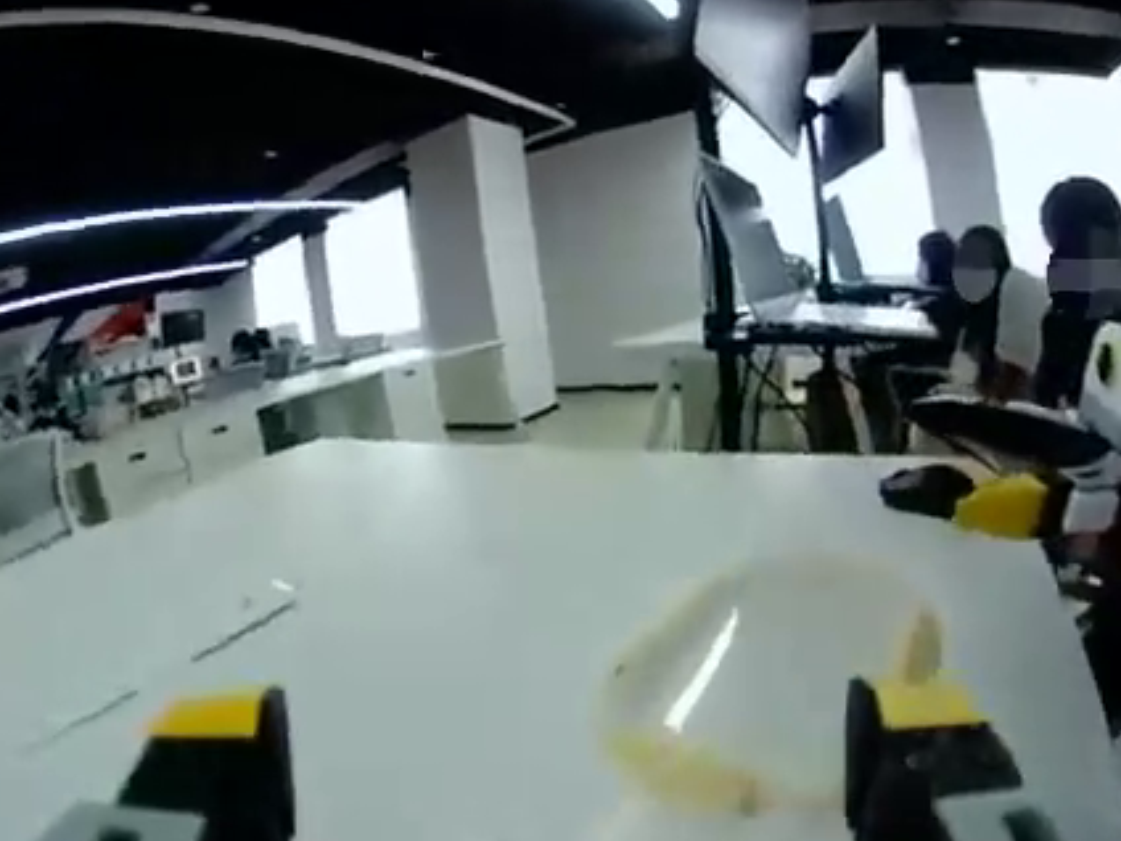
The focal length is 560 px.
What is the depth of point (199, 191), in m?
3.821
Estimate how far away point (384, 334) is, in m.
5.424
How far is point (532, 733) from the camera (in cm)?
25.9
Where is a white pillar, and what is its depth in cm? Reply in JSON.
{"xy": [471, 204], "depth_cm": 418.2}
